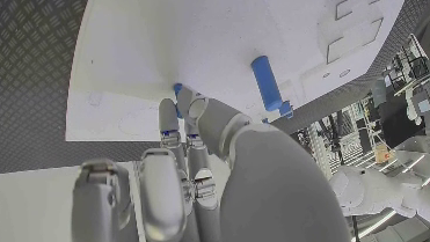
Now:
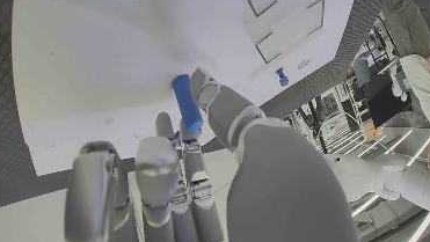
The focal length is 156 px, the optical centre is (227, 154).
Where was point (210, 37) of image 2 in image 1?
[293, 27]
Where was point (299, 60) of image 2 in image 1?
[343, 69]
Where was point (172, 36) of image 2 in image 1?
[268, 14]
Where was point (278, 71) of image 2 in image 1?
[325, 75]
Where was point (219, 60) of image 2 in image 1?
[289, 52]
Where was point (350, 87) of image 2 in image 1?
[365, 107]
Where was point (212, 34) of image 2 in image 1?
[296, 24]
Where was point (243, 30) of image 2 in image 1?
[318, 29]
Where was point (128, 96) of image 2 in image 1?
[203, 63]
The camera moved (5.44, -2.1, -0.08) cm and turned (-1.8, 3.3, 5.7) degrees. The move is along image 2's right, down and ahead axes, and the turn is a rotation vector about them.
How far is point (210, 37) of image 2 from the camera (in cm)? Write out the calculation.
Same point in image 1: (293, 27)
Lens distortion: too large to triangulate
Depth ≈ 11.0 cm
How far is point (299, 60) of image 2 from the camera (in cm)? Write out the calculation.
Same point in image 1: (343, 69)
Lens distortion: too large to triangulate
Depth ≈ 20.5 cm
